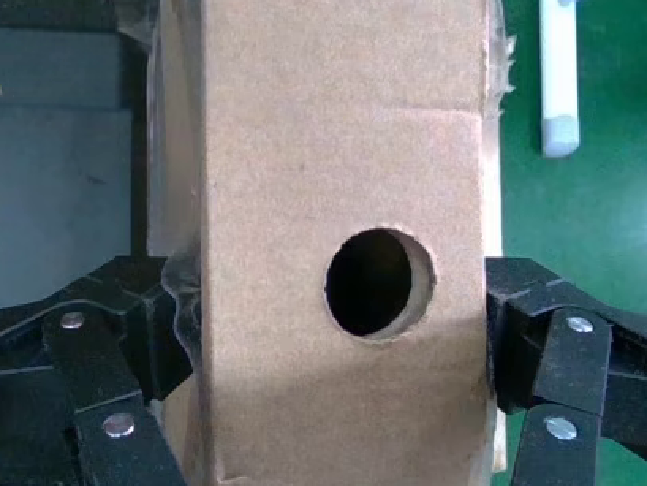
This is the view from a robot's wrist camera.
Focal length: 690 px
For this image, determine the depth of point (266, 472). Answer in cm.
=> Approx. 11.8cm.
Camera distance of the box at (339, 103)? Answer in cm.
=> Approx. 11.8cm.
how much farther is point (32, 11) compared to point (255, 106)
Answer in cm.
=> Approx. 20.4cm.
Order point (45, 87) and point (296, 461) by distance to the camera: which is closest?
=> Point (296, 461).
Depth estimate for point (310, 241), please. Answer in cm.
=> Approx. 11.8cm.
